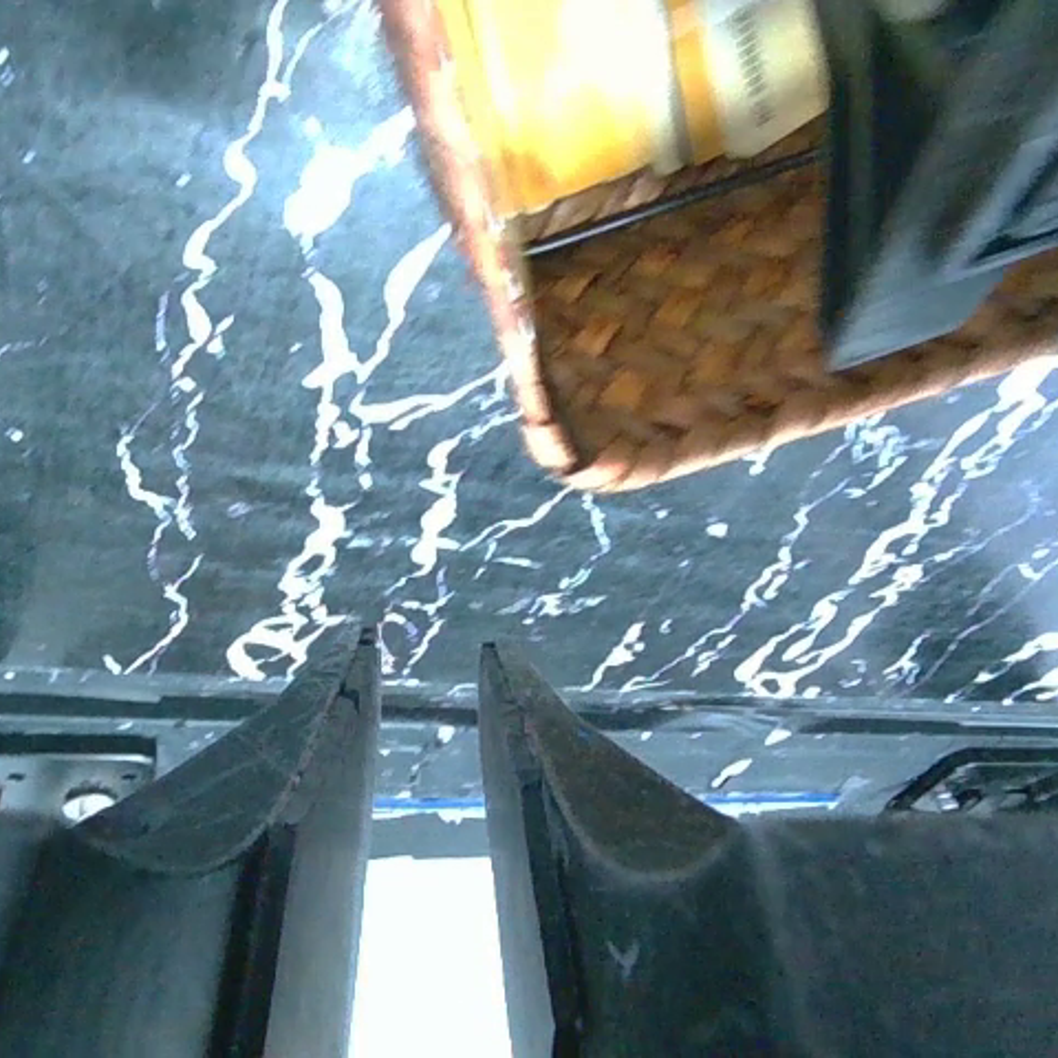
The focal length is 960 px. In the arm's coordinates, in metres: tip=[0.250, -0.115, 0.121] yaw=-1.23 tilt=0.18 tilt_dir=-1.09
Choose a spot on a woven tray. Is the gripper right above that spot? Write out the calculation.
Woven tray: at (653, 320)
Spot straight below the gripper: (345, 273)
Gap right in the picture ≈ 0.055 m
Gap up in the picture ≈ 0.012 m (measured in the arm's xy plane; from this camera angle, the point appears below the landing spot)
Picture right, in the arm's axes = (cos(yaw), sin(yaw)) = (cos(-1.23), sin(-1.23)) = (0.334, -0.942)
Picture up, in the arm's axes = (-sin(yaw), cos(yaw)) = (0.942, 0.334)
Move = gap right × picture right + gap up × picture up = 0.055 × (0.334, -0.942) + 0.012 × (0.942, 0.334) = (0.030, -0.048) m
Goal = tip + move = (0.250, -0.115) + (0.030, -0.048) = (0.280, -0.163) m
Length of the move = √(0.030² + (-0.048)²) = 0.057 m
Lined up (within 0.02 m)? 0.057 ≥ 0.02, so no
